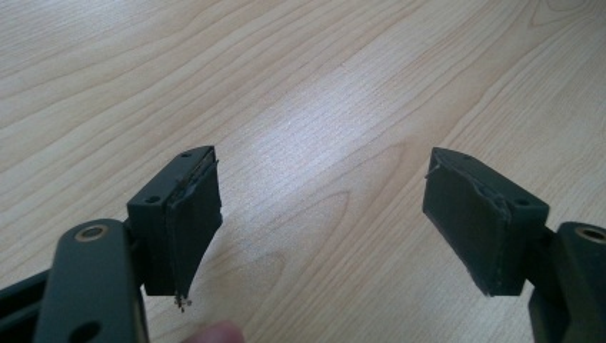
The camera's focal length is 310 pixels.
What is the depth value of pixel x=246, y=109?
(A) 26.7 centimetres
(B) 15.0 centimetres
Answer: (B)
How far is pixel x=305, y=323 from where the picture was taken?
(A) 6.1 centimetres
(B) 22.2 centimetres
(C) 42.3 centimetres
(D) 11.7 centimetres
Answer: (D)
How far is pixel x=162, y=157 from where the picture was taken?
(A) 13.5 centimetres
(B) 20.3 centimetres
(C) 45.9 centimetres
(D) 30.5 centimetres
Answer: (A)
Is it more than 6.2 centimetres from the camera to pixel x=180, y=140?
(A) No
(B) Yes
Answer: (B)
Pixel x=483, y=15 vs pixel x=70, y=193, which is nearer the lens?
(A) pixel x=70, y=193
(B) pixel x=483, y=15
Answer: (A)
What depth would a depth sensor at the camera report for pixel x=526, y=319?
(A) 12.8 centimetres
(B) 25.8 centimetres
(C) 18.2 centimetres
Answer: (A)
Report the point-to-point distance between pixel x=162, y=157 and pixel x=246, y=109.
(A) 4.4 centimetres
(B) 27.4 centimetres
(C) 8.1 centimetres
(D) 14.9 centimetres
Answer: (A)
